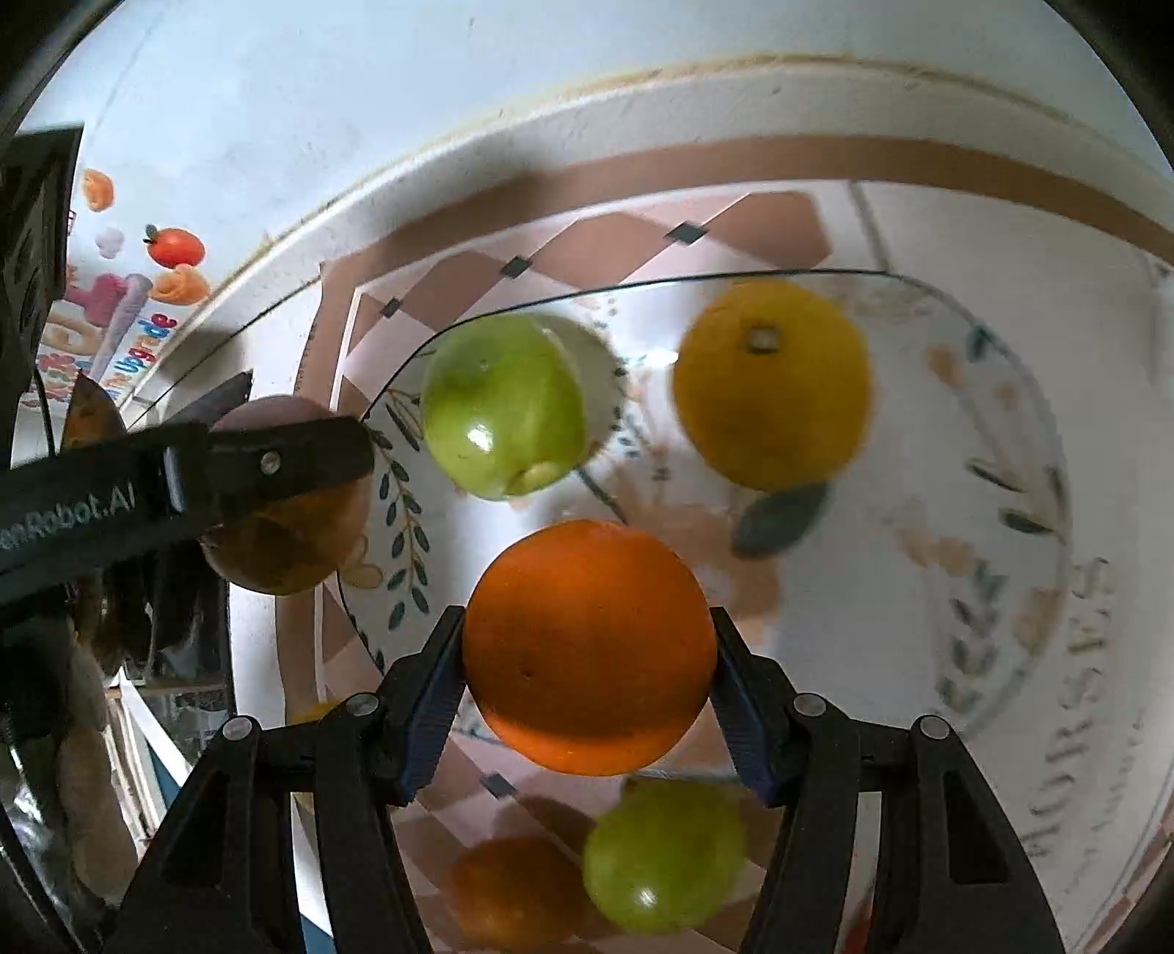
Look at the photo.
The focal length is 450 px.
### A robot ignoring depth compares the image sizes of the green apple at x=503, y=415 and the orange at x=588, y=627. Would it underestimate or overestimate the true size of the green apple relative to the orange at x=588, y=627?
underestimate

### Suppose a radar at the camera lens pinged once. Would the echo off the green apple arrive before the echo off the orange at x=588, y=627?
no

